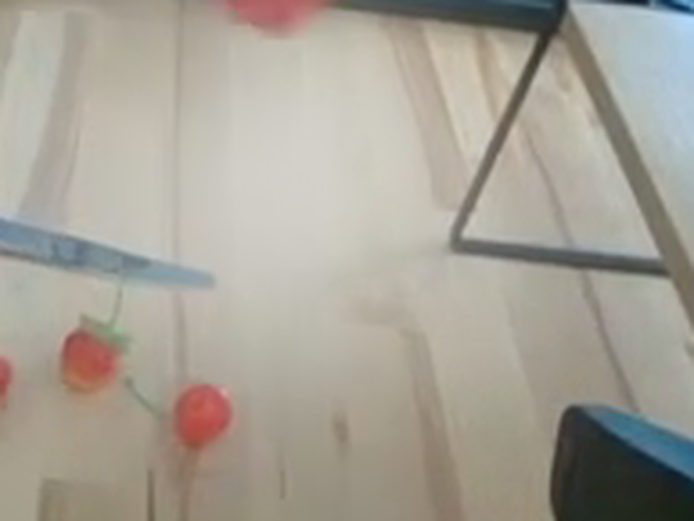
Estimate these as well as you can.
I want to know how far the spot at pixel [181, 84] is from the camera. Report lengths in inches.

around 27.0 inches

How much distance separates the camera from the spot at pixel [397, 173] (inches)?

around 26.4 inches

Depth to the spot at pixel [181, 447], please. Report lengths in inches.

around 19.2 inches

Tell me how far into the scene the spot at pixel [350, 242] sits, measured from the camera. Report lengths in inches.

around 24.2 inches

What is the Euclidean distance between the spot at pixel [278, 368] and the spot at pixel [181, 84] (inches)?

around 8.8 inches

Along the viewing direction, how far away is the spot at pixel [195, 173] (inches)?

around 24.6 inches

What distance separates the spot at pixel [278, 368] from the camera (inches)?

around 21.1 inches

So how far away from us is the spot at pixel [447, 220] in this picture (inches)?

around 25.5 inches

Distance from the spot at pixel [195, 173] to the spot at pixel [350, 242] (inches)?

around 3.5 inches

